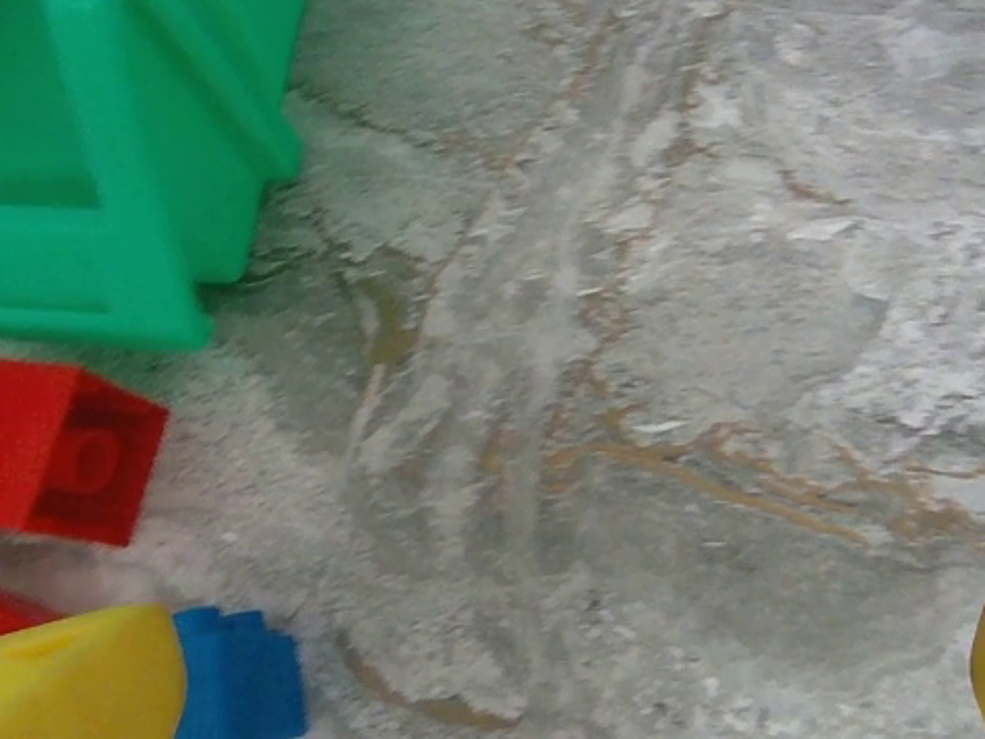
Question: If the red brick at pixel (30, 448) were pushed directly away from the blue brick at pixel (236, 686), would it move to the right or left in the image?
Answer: left

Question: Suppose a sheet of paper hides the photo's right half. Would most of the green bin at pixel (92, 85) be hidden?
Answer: no

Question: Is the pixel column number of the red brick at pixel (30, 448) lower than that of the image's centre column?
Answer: yes

